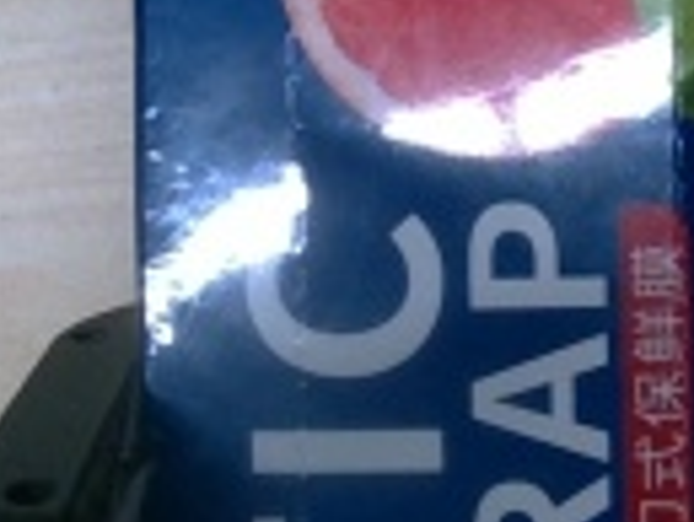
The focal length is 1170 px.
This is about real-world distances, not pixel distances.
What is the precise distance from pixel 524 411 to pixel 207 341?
0.065 feet

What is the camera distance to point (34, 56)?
0.192 metres

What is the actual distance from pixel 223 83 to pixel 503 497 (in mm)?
31

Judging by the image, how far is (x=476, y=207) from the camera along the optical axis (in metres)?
0.072

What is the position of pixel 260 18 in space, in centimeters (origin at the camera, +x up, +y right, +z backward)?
(1.5, -0.5, -7.3)

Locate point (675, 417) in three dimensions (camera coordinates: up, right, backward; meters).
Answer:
(-0.010, 0.020, -0.072)

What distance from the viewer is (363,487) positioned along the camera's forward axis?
0.071 metres

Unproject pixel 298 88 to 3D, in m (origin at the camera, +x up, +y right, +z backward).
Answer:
(0.011, -0.003, -0.073)

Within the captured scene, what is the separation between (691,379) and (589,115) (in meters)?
0.018

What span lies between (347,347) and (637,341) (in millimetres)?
18

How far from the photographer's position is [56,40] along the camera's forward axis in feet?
0.632

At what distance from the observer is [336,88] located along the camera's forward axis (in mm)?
73

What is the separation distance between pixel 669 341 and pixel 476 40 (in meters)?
0.022

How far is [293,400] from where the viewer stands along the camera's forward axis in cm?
7.1

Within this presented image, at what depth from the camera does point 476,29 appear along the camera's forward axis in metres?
0.073

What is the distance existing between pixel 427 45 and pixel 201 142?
0.60 inches

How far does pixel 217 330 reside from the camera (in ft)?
0.235

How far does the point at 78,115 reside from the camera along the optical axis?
193 millimetres
